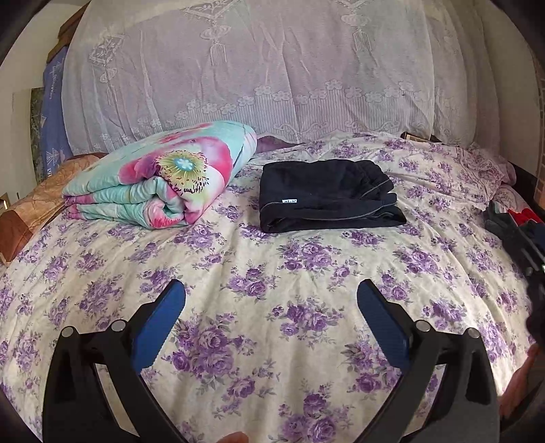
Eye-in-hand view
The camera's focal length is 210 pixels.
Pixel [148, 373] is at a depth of 11.6 centimetres.
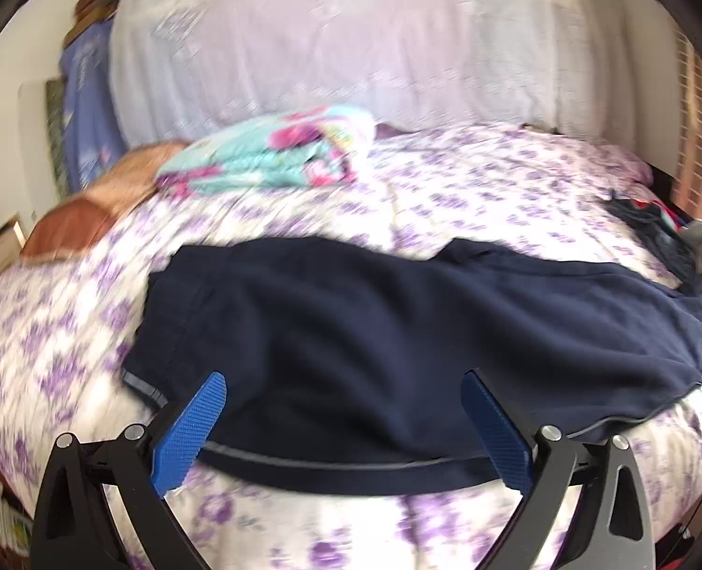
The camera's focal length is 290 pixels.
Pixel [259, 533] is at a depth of 9.2 centimetres.
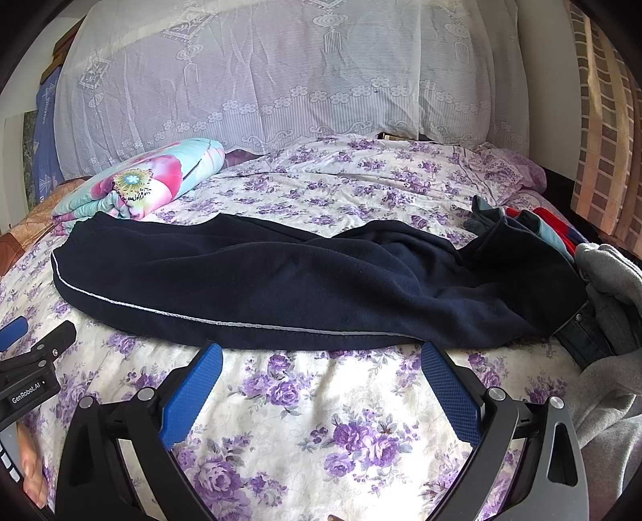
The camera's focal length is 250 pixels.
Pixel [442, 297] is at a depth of 21.8 centimetres.
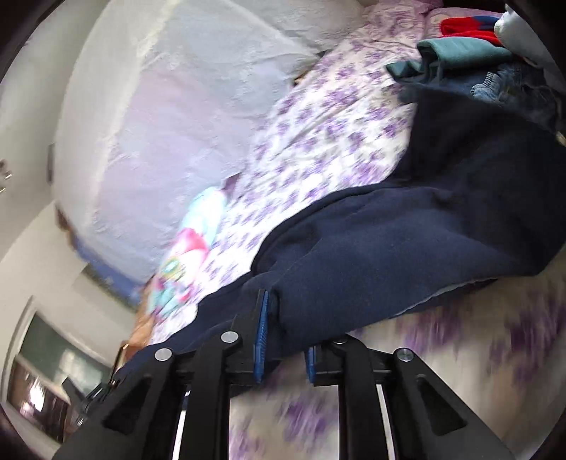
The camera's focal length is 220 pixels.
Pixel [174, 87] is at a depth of 52.5 centimetres.
